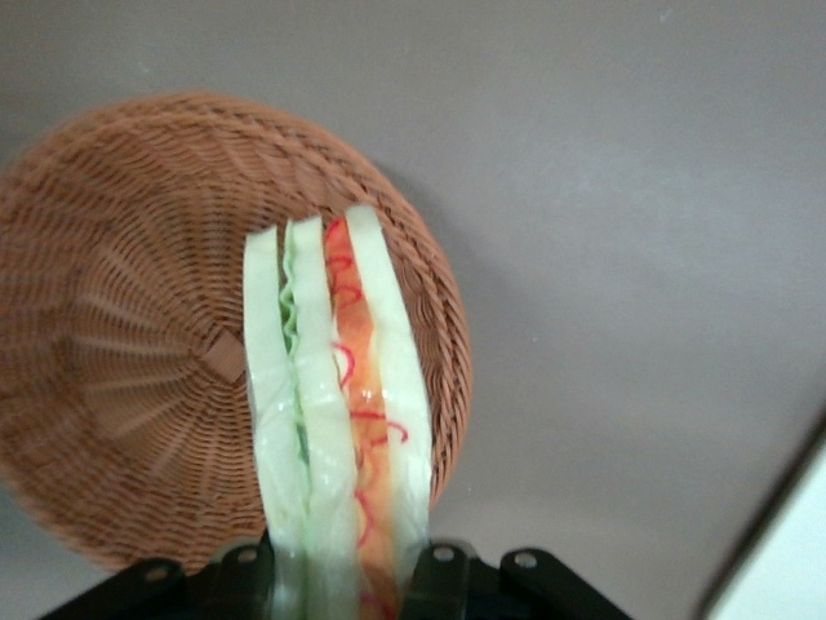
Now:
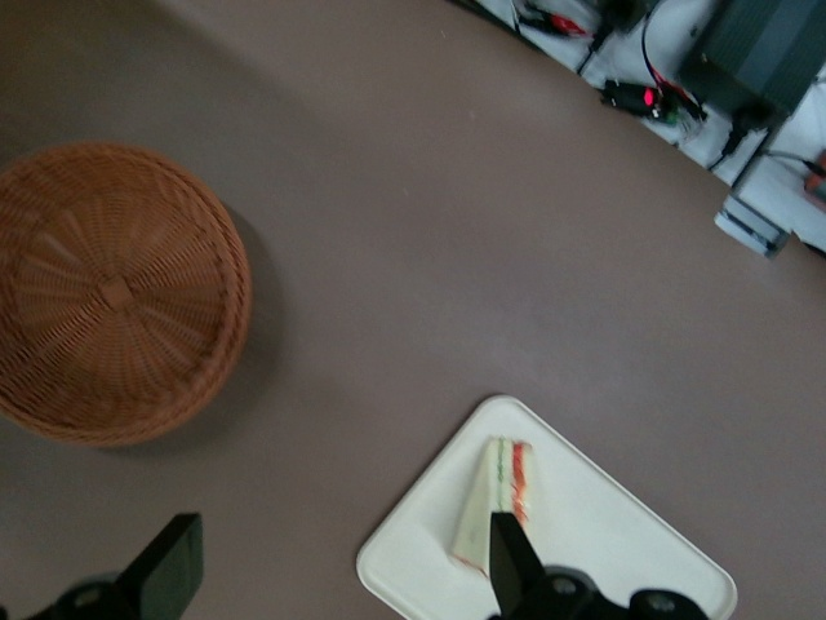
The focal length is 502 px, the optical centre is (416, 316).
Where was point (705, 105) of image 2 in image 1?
out of view
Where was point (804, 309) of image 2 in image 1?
out of view
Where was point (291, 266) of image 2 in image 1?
[487, 225]
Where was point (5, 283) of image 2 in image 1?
[64, 388]
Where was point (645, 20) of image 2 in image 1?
out of view
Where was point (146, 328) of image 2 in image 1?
hidden
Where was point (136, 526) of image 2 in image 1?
out of view
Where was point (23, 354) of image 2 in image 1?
[133, 482]
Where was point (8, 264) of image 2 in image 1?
[55, 358]
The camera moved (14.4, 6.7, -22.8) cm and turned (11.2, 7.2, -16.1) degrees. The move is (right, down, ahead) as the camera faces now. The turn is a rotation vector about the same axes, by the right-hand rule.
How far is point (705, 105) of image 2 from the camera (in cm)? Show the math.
In image 1: out of view, so can't triangulate
Depth by eye: about 54.9 cm
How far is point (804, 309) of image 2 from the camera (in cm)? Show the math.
In image 1: out of view, so can't triangulate
Depth by eye: about 56.5 cm
